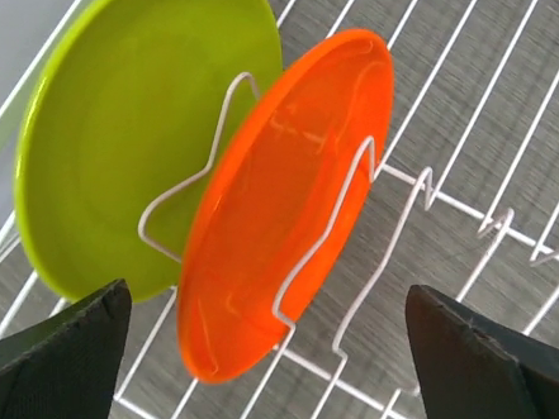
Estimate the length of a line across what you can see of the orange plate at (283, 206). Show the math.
Physical span: about 13.2 cm
Edge pixels: (194, 376), (371, 32)
Span in the image = sqrt((371 - 194)^2 + (376 - 32)^2) = 387 px
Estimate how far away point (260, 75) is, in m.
0.230
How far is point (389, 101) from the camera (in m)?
0.222
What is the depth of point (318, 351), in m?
0.266
